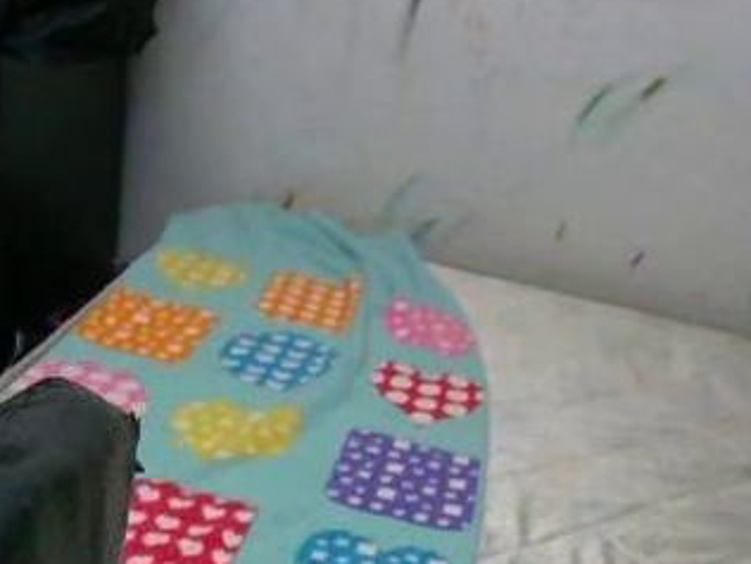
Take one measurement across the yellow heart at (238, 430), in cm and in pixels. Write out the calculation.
Physical size ≈ 11.3 cm
Edges: (177, 430), (300, 430)
Size in pixels = 300 − 177 = 123 px
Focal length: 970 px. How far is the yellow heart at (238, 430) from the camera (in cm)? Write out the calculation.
Distance from the camera = focal length × physical size ÷ size in pixels = 970 × 11.3 ÷ 123 = 89.1 cm
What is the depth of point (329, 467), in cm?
85.8
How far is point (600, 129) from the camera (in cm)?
130.5
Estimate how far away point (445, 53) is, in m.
1.296
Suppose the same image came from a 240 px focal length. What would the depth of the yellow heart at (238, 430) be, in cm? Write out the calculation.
Distance from the camera = focal length × physical size ÷ size in pixels = 240 × 11.3 ÷ 123 = 22.0 cm
